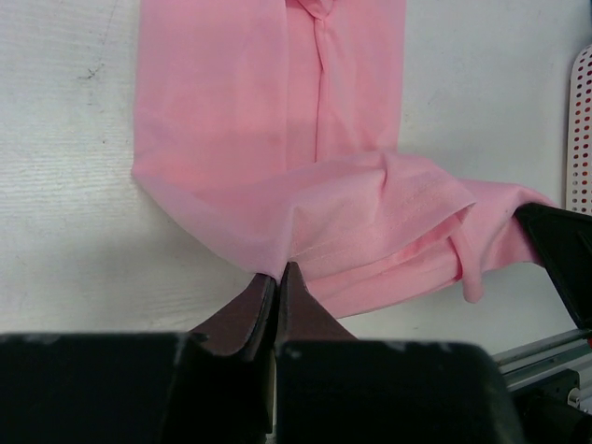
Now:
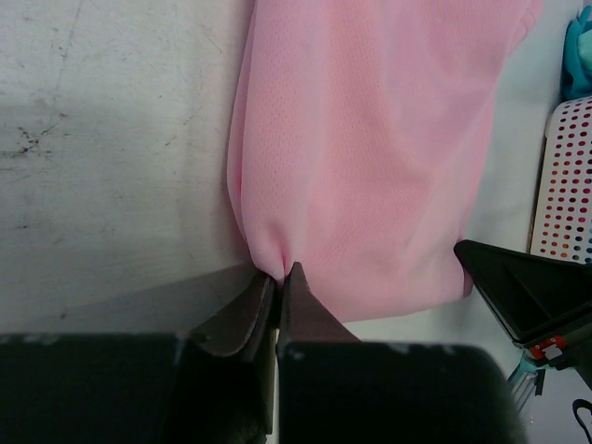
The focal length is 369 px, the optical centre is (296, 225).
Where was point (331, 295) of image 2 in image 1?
[257, 167]
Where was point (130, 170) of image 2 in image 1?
[129, 87]
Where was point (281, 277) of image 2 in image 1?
on the gripper
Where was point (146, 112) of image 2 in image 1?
[136, 64]
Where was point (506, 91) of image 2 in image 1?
[470, 43]
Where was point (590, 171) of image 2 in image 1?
out of view
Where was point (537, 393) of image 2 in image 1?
out of view
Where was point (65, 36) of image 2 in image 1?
[104, 38]
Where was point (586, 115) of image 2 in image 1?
out of view
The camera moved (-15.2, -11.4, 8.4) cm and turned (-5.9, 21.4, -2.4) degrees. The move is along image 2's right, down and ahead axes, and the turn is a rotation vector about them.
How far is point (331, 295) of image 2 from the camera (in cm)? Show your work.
In image 1: (257, 167)
Lens distortion: small
Without the rotation = (257, 167) rotated by (5.9, -21.4, 2.4) degrees = (105, 112)
Shift in x = 105 - 331 = -226 px
Pixels from centre = 105 - 296 = -191 px
Depth = (focal length * move right - pixels from centre * move ahead) / shift = (369 * (-15.2) - (-191) * 8.4) / (-226) = (-5608.8 - (-1604.4)) / (-226) = -4004.4 / (-226) = 17.7 cm
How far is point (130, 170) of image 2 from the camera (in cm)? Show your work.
In image 1: (129, 87)
Lens distortion: small
Without the rotation = (129, 87) rotated by (5.9, -21.4, 2.4) degrees = (-91, -24)
Shift in x = -91 - 130 = -221 px
Pixels from centre = -91 - 296 = -387 px
Depth = (focal length * move right - pixels from centre * move ahead) / shift = (369 * (-15.2) - (-387) * 8.4) / (-221) = (-5608.8 - (-3250.8)) / (-221) = -2358 / (-221) = 10.7 cm
